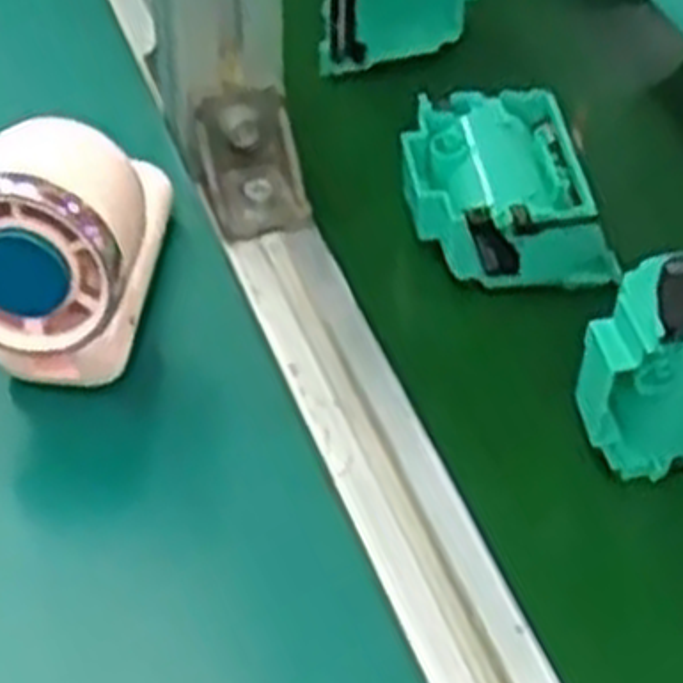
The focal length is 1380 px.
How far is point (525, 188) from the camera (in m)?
0.516
